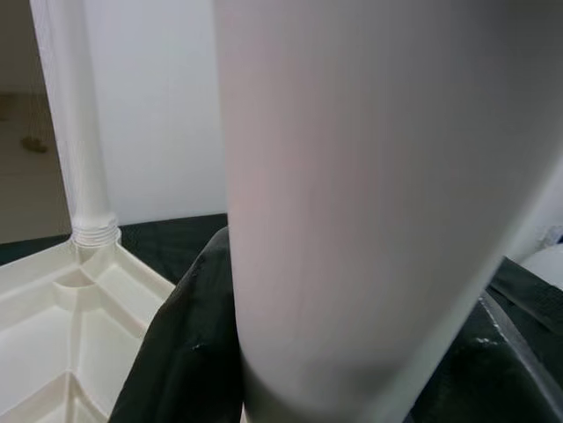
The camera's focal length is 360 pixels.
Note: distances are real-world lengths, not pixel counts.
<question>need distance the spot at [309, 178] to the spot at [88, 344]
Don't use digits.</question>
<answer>Thirty-nine centimetres</answer>
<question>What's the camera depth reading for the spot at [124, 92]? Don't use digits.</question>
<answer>Forty-two centimetres</answer>
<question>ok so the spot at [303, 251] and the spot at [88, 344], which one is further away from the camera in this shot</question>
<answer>The spot at [88, 344]</answer>
